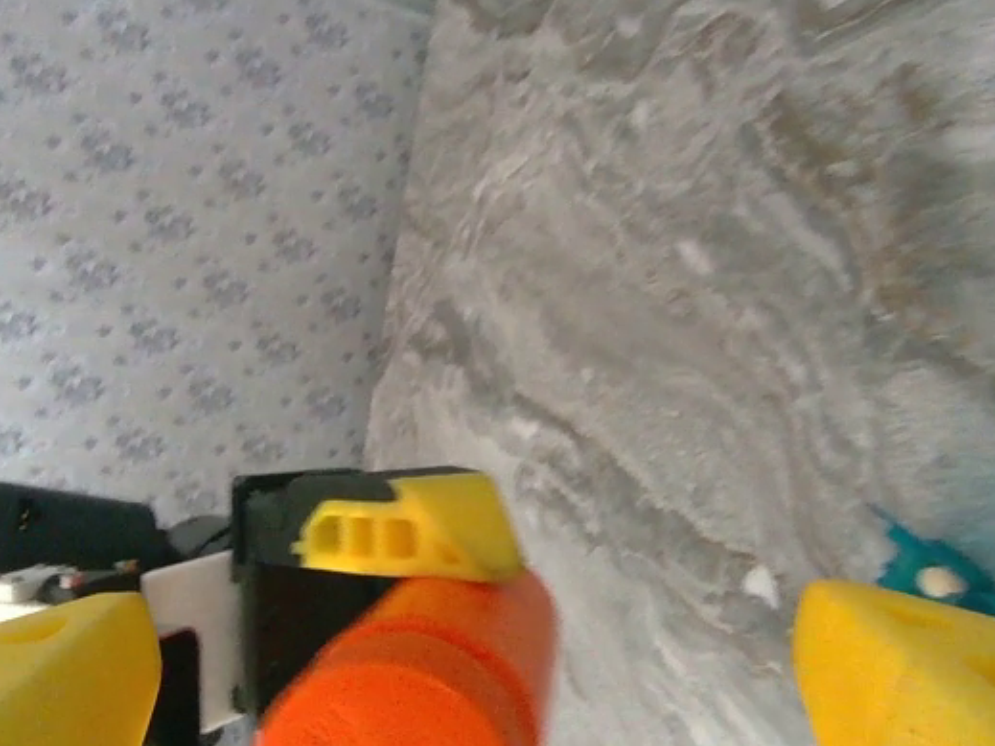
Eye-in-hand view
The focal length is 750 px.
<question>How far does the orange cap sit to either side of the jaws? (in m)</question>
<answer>left 0.009 meters</answer>
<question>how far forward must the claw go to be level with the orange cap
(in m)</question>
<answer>approx. 0.021 meters</answer>
